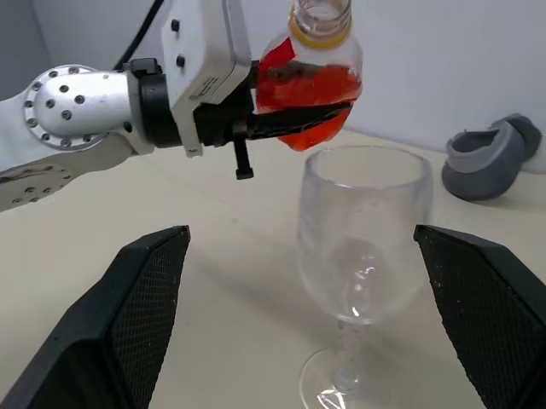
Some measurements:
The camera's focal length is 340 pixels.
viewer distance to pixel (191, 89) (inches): 6.9
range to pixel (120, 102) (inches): 8.2
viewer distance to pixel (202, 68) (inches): 6.2
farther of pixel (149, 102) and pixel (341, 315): pixel (149, 102)
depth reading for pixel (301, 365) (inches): 10.0
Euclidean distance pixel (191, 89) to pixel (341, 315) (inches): 5.7
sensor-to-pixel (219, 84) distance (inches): 6.9
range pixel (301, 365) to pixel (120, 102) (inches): 8.8
